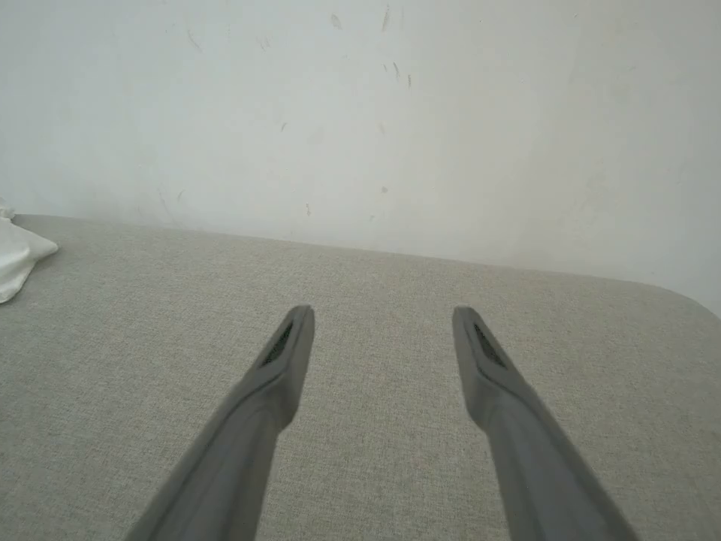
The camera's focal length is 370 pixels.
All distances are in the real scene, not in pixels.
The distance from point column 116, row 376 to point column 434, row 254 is 44.3 centimeters.
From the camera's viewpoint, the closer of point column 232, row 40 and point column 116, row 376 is point column 116, row 376.
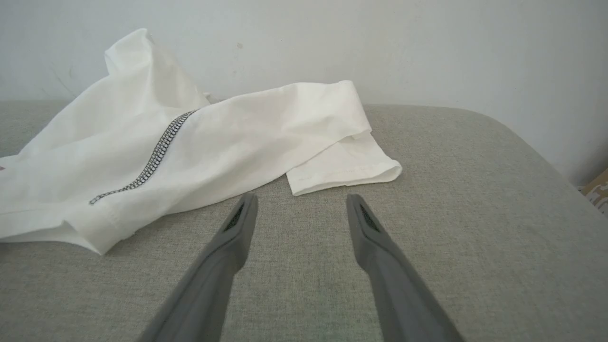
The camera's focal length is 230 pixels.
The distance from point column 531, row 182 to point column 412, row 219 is 15.9 centimeters.
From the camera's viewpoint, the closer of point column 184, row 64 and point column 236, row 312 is point column 236, row 312.
